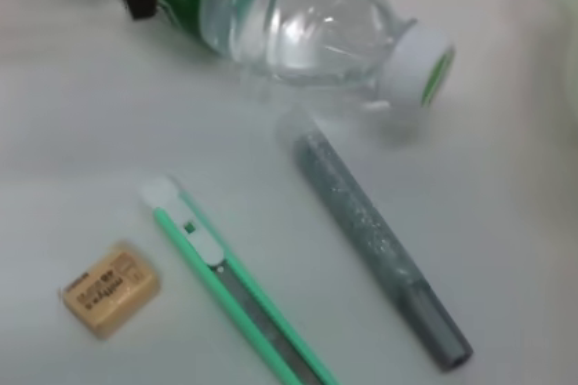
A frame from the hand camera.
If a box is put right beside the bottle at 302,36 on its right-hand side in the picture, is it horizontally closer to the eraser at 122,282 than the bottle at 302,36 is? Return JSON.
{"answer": "no"}
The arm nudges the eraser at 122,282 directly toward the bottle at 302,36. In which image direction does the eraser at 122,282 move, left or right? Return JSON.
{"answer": "right"}
